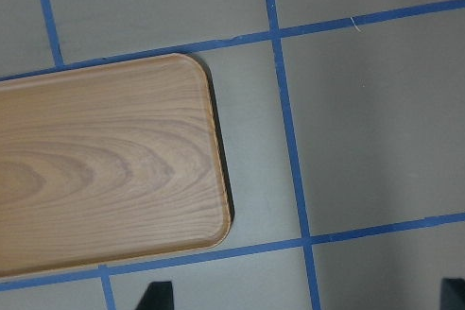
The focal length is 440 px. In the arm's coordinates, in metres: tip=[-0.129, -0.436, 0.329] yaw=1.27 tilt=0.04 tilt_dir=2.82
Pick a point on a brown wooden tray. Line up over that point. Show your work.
Brown wooden tray: at (94, 164)
Where the gripper would land: (283, 161)
Gap right in the picture ≈ -0.216 m
Gap up in the picture ≈ 0.002 m
Picture right, in the arm's axes = (cos(yaw), sin(yaw)) = (cos(1.27), sin(1.27)) = (0.296, 0.955)
Picture up, in the arm's axes = (-sin(yaw), cos(yaw)) = (-0.955, 0.296)
Move = gap right · picture right + gap up · picture up = -0.216 · (0.296, 0.955) + 0.002 · (-0.955, 0.296) = (-0.066, -0.206) m
Goal = tip + move = (-0.129, -0.436) + (-0.066, -0.206) = (-0.195, -0.642) m
Distance to move = √((-0.066)² + (-0.206)²) = 0.216 m
Lined up already (within 0.02 m)? 0.216 ≥ 0.02, so no
